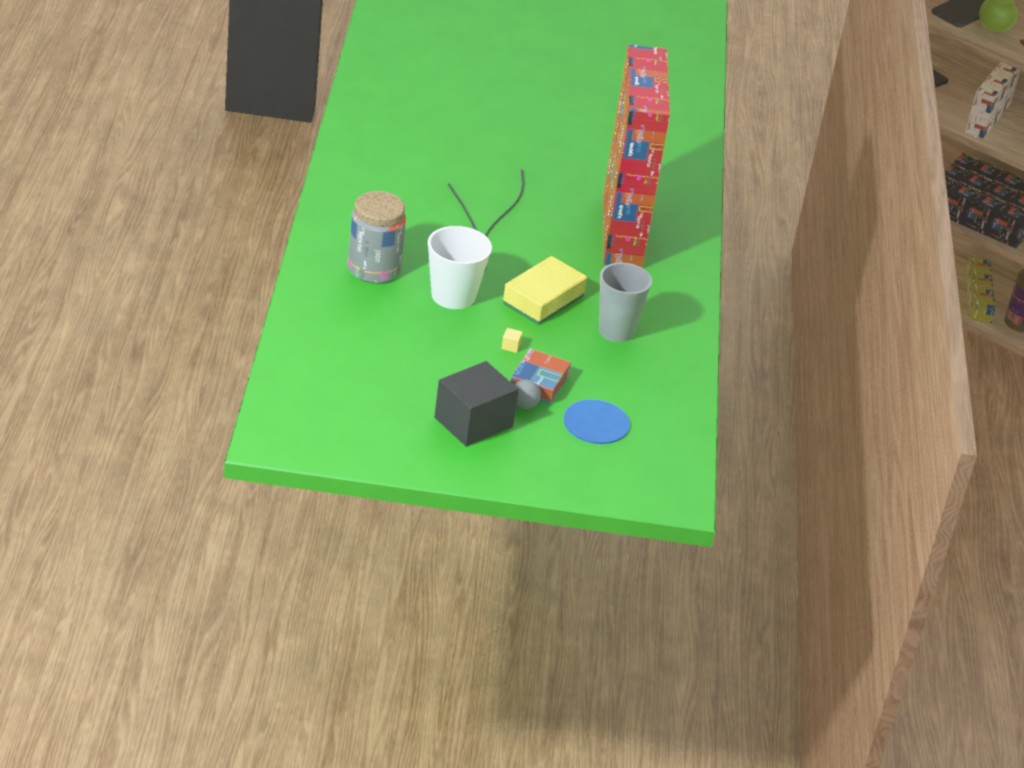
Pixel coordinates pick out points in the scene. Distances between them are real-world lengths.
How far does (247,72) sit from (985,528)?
1911 millimetres

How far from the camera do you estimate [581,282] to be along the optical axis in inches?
131.13

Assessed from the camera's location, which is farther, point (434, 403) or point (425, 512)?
point (425, 512)

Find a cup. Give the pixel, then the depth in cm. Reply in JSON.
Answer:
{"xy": [457, 265], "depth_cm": 323.7}

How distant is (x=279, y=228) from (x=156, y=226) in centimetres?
25.4

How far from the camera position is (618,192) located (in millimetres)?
3346

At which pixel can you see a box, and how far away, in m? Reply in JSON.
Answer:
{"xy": [476, 403], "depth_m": 3.032}

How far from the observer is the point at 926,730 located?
3904mm

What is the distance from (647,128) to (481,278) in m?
0.317

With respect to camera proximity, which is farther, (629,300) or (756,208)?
(756,208)

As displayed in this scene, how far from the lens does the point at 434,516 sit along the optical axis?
418.5cm

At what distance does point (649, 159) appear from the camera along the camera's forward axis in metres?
3.309

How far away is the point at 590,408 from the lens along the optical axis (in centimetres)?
315.2

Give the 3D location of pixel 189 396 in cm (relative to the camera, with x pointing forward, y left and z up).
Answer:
(437.1, 61.0, -2.4)

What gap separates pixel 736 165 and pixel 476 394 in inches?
90.58

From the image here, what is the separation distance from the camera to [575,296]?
3.337 m

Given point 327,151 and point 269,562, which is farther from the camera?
point 269,562

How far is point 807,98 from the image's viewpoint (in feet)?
18.004

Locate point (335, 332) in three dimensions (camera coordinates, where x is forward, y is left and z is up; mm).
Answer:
(3227, 247, 72)
